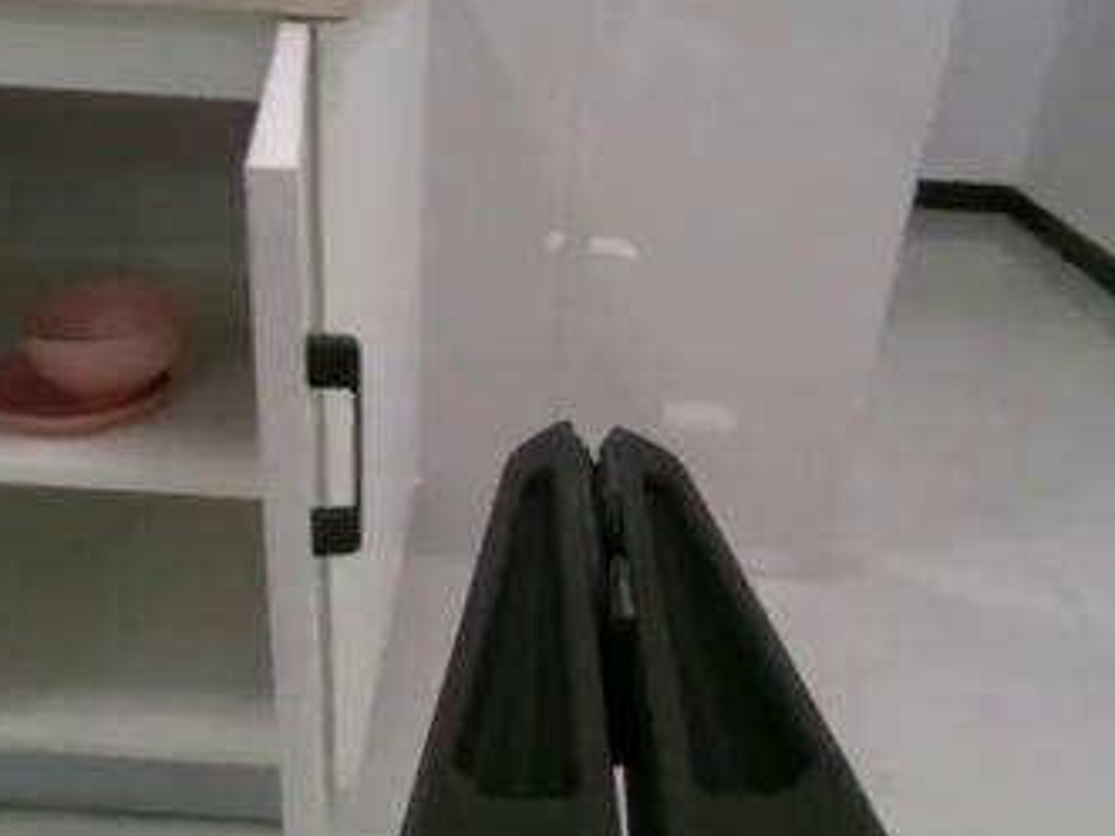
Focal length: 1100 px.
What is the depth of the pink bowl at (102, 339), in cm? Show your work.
True size ≈ 13.0 cm
Edge pixels: (31, 363), (178, 314)
Apparent size = √((178 − 31)² + (363 − 314)²) = 155 px
Distance from the camera = focal length × true size ÷ apparent size = 1100 × 13.0 ÷ 155 = 92.3 cm
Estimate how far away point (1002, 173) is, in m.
2.969
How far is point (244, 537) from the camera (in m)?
1.216
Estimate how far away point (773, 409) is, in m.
1.450
